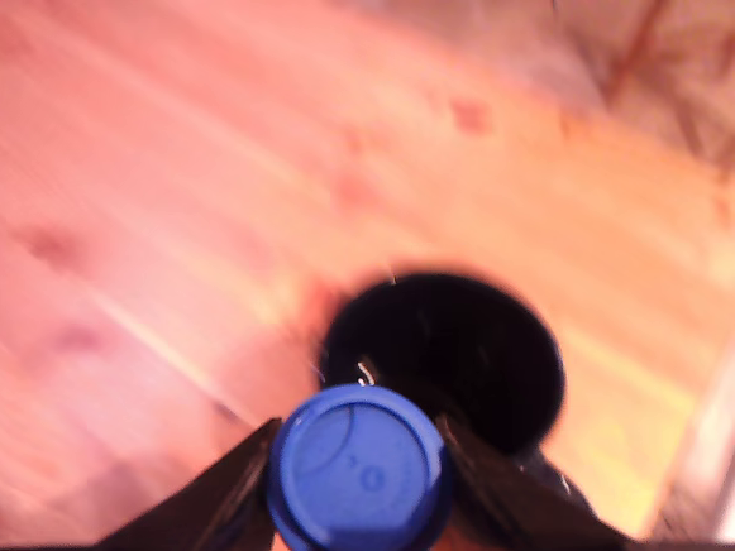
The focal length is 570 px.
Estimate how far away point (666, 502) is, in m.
0.254
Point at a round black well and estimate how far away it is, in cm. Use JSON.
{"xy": [445, 360], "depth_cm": 24.3}
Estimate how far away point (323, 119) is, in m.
0.377
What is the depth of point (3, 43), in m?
0.405
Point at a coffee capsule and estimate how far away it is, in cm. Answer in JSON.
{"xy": [359, 480], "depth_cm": 10.7}
